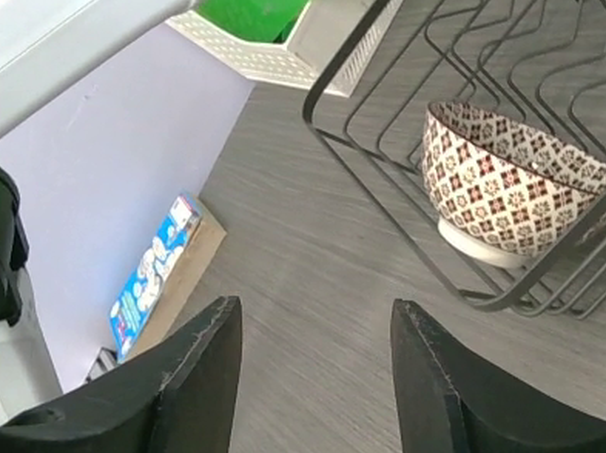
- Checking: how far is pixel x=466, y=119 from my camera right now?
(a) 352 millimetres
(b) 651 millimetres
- a
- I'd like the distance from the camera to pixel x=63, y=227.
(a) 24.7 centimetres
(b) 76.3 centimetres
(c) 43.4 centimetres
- b
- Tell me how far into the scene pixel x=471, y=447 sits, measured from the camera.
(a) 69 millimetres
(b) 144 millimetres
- a
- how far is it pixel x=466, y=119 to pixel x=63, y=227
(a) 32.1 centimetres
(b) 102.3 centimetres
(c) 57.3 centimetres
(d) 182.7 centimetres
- c
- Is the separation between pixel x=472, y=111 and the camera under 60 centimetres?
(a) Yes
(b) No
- a
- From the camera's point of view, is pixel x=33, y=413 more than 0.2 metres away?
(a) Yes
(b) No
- b
